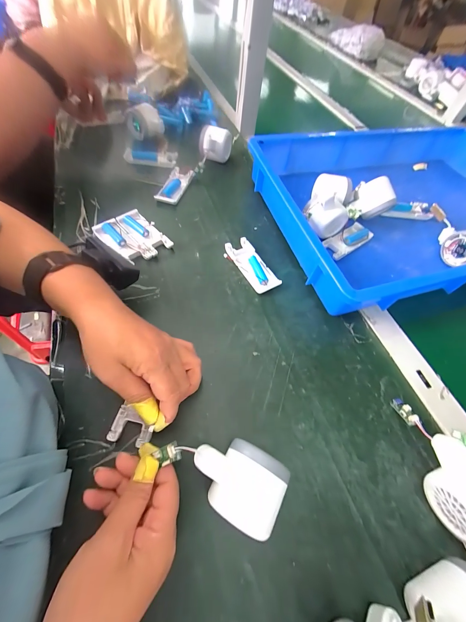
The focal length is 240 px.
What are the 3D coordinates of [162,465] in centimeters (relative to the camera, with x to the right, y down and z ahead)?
(-6.2, 13.8, 22.2)

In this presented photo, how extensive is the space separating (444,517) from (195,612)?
0.777 ft

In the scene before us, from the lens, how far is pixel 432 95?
0.803 m

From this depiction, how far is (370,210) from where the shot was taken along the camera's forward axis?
422 millimetres

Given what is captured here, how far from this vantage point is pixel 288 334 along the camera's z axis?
0.334 meters

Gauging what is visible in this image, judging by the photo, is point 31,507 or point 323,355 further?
point 323,355

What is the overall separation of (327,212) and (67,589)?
0.467m

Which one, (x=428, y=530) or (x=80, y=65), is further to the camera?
(x=80, y=65)

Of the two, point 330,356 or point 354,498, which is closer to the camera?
point 354,498

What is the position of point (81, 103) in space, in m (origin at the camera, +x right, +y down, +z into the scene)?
(-0.344, -0.470, 0.545)

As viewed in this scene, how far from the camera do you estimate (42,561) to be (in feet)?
0.603

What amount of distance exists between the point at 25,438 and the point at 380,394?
1.189 ft

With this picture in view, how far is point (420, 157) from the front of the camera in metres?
0.570

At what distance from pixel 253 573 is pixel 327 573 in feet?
0.210

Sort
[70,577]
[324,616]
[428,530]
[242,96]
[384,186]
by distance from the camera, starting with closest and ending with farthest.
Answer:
[70,577] → [324,616] → [428,530] → [384,186] → [242,96]

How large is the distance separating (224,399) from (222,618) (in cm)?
16.5

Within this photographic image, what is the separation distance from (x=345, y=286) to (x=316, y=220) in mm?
142

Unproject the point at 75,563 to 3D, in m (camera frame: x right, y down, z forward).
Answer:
(-0.102, 0.163, 0.163)

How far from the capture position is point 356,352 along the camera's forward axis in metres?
0.328

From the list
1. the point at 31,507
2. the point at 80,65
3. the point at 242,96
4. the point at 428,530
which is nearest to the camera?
the point at 31,507

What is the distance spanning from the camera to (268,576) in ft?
0.707

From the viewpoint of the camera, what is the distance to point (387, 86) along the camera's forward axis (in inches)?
34.52

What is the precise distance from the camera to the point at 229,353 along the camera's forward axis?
1.023ft
